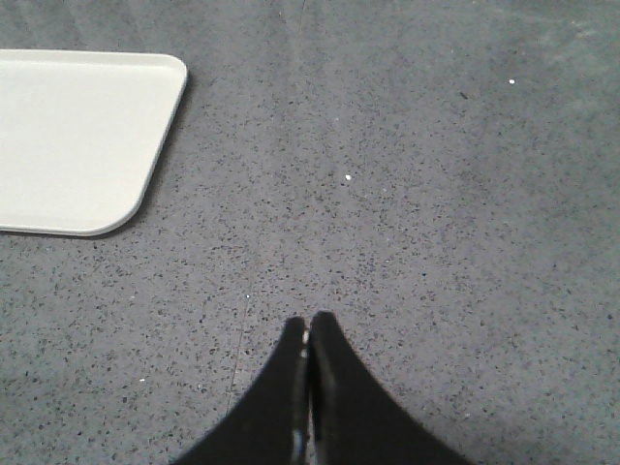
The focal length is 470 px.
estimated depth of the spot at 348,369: 8.7 centimetres
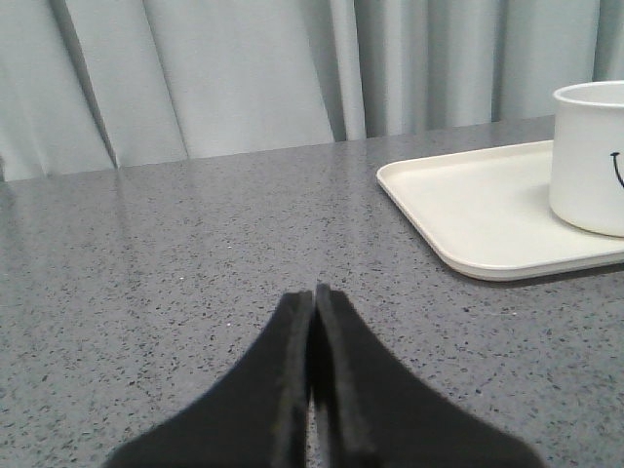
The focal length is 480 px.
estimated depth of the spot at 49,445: 20.2 centimetres
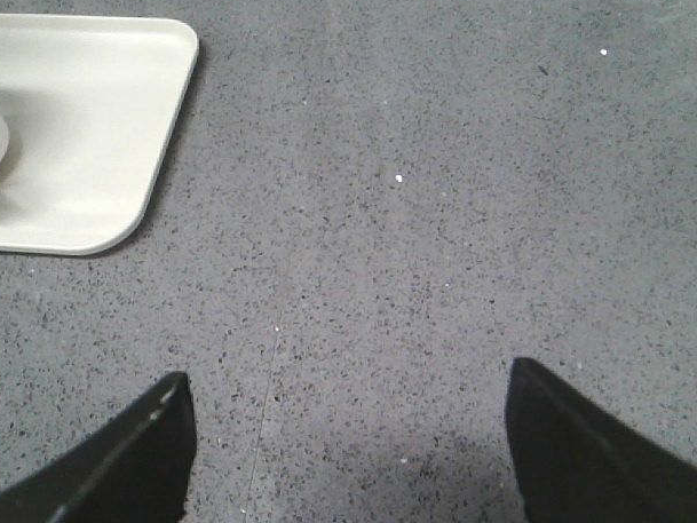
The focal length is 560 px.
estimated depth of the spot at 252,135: 39.5 centimetres
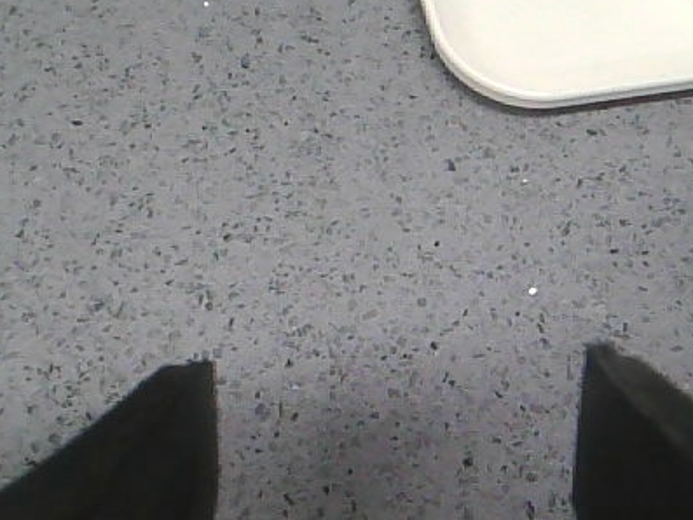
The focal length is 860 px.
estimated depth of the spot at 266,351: 24.0 centimetres
